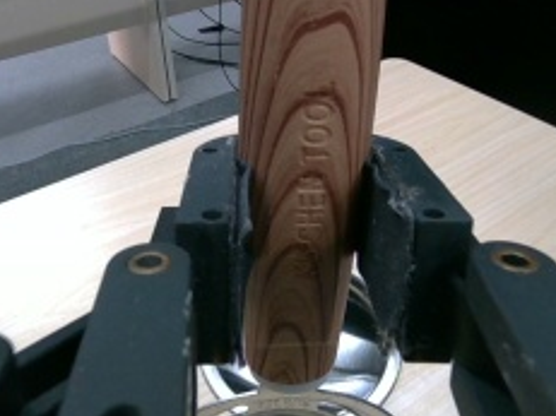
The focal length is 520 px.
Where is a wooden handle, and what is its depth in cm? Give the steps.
Pixel: (306, 111)
Edges: (240, 113), (370, 121)
Span in pixels = √((370 − 240)² + (121 − 113)²) = 130 px
Physical span ≈ 2.3 cm
Depth = focal length × physical span ÷ span in pixels = 520 × 2.3 ÷ 130 = 9.2 cm
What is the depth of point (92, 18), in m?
1.718
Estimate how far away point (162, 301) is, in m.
0.064
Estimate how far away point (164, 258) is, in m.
0.072
